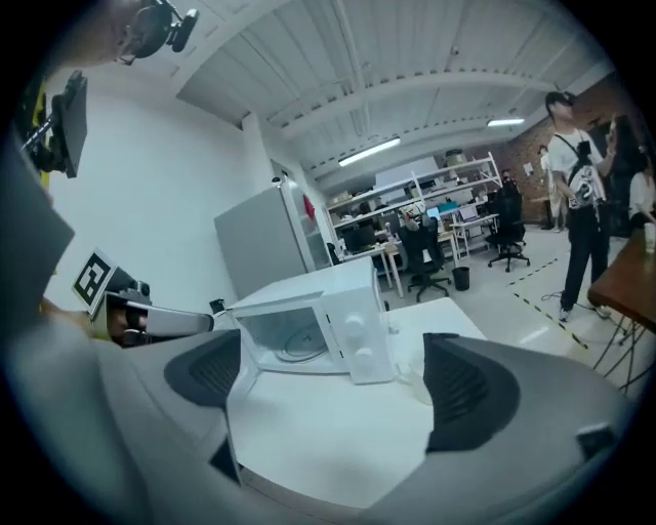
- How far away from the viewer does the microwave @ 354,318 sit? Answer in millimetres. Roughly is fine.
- 275mm
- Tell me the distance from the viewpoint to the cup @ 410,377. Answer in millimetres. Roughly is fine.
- 282mm
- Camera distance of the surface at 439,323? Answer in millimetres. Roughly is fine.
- 429mm
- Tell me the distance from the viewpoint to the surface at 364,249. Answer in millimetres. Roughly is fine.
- 3077mm
